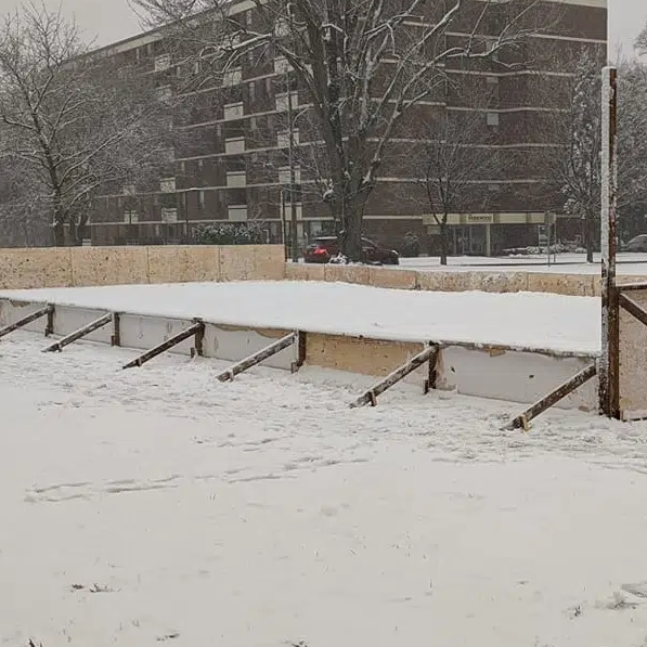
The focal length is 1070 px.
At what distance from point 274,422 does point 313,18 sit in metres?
25.4

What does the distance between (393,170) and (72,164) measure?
60.4ft

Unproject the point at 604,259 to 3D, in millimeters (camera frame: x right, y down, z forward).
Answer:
(2378, -542, 9004)

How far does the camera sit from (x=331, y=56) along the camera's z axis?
109 feet

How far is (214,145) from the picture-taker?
71.9 metres

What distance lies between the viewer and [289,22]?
32.6 m

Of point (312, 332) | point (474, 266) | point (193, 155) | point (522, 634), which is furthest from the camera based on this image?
point (193, 155)

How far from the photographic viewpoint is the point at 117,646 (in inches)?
183

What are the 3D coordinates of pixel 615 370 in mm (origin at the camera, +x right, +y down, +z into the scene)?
(2482, 397, 9051)

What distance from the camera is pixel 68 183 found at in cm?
4790

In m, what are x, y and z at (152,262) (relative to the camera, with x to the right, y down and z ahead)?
(-4.08, -1.45, 25.90)

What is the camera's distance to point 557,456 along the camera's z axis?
795cm

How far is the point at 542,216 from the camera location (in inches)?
2455

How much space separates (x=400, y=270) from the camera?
73.2 ft

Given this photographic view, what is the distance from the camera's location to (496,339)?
10999 millimetres

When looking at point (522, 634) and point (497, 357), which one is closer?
point (522, 634)

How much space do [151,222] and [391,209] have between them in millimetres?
24146

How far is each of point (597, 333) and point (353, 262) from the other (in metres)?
21.9

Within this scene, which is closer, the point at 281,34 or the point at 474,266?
the point at 281,34

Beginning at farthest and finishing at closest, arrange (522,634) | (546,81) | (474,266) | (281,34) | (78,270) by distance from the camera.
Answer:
(546,81) > (474,266) > (281,34) > (78,270) > (522,634)

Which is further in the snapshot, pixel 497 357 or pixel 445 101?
pixel 445 101

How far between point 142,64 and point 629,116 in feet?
99.9

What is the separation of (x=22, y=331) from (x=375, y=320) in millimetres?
6767
